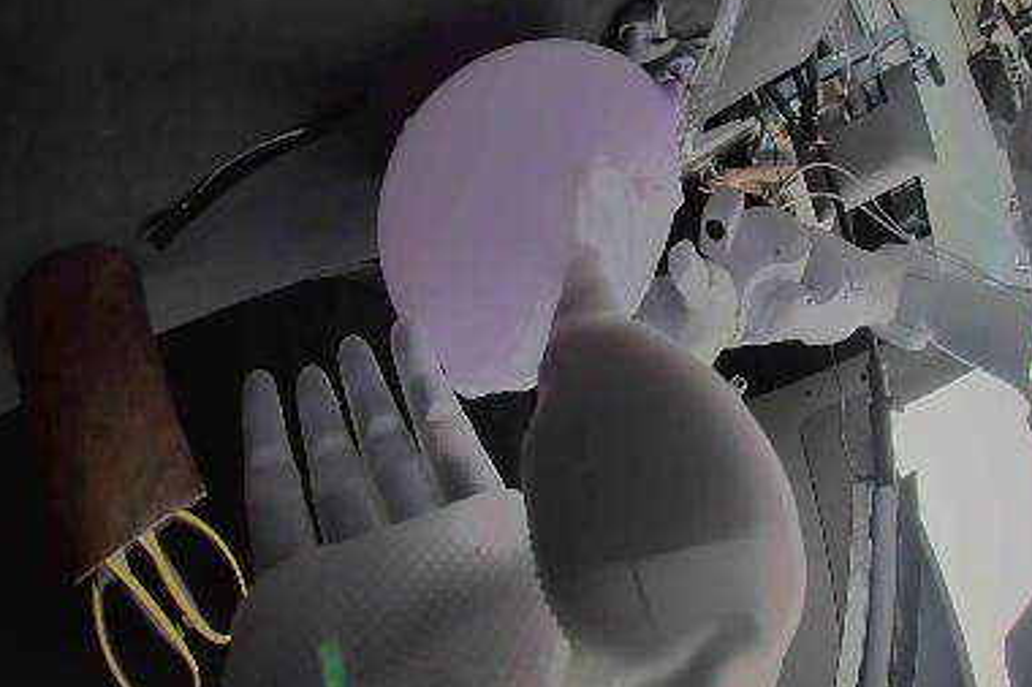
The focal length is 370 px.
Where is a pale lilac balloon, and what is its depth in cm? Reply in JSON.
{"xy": [498, 164], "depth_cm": 15.3}
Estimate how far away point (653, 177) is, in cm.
15.9
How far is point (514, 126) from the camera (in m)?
0.15
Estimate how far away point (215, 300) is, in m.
0.23
